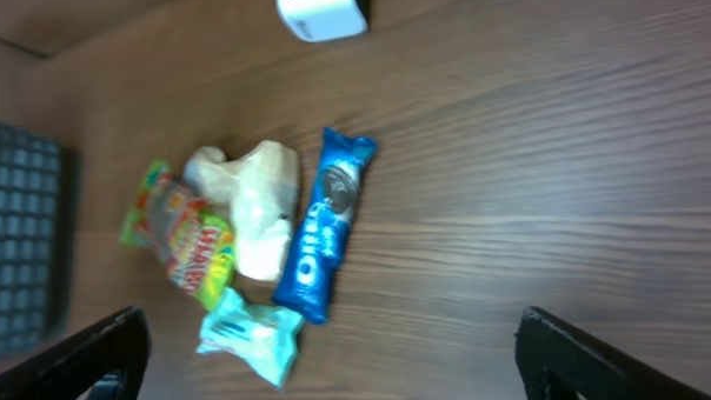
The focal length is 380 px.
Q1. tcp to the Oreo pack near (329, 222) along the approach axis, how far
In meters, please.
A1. Around 0.260 m forward.

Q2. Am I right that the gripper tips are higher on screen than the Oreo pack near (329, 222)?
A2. No.

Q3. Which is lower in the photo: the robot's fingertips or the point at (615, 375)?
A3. The point at (615, 375) is lower in the photo.

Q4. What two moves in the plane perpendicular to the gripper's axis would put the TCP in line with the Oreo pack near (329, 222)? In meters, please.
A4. Move 0.004 m left and 0.120 m down.

